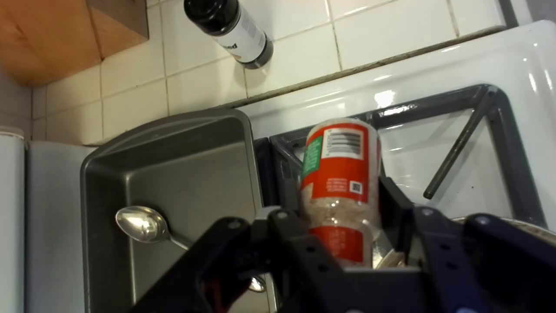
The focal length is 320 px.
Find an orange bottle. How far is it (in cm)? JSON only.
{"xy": [338, 170], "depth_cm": 15.3}
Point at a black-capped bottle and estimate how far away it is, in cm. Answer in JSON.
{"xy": [246, 39], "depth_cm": 31.8}
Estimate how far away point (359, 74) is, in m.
0.335
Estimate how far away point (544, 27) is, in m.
0.278
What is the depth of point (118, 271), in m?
0.372
